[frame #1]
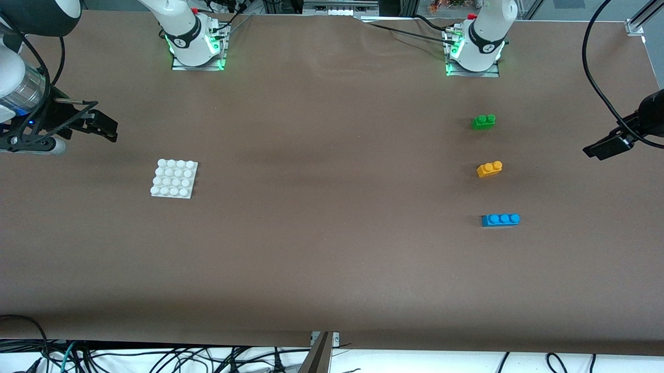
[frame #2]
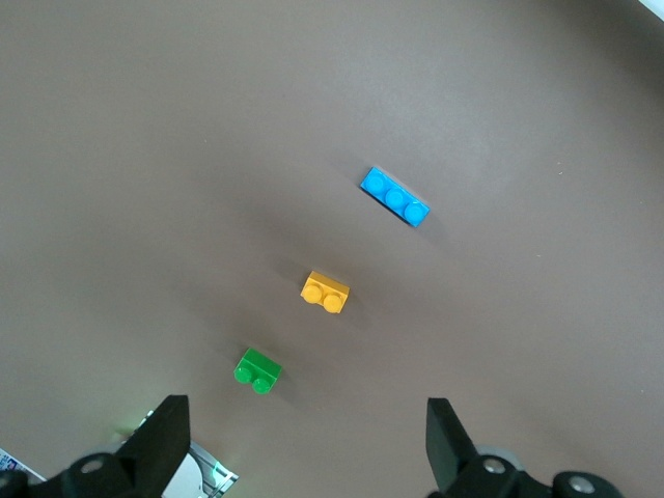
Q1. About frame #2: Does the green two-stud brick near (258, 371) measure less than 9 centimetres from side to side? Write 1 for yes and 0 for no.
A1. 1

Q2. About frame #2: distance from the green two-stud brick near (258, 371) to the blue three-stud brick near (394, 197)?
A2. about 33.2 centimetres

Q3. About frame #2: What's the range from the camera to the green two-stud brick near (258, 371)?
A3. about 61.1 centimetres

